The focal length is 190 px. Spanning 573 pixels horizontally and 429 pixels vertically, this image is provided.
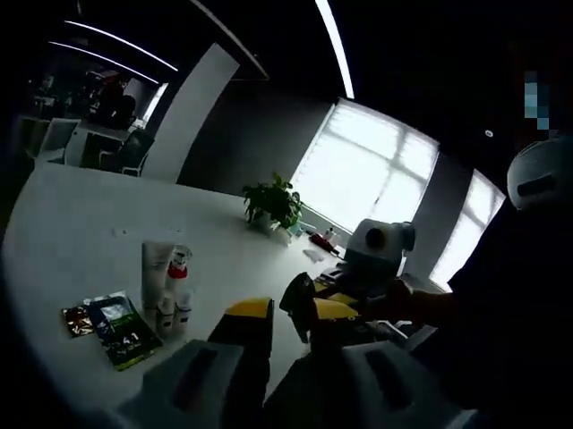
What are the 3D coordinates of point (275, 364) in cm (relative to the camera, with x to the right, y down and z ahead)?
(-3.3, 33.4, 32.2)

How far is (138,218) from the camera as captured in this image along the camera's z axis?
0.531m

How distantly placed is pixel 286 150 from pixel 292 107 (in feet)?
2.578

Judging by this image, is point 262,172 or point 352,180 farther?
point 262,172

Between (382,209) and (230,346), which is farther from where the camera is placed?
(382,209)

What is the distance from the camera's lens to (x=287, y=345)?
398mm

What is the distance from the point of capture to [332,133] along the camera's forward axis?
2.602 meters

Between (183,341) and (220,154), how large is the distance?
3.349 metres

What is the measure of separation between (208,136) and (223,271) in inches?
138.06

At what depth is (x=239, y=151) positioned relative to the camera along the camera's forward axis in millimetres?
3034

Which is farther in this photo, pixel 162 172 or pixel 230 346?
pixel 162 172

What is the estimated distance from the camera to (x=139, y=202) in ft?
2.050

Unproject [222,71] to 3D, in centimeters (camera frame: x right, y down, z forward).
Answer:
(-109.4, -231.2, 226.8)

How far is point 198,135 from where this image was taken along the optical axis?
11.039 feet

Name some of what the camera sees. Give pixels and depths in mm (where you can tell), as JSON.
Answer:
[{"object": "sachets", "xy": [116, 326]}, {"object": "potted plant", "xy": [271, 202], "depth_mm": 1116}, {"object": "white table", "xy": [72, 232]}, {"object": "tall tube", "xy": [154, 268], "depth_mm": 243}]

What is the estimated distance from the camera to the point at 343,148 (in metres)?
2.534

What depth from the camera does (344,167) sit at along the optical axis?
2524 mm

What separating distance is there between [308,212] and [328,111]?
5.224 ft
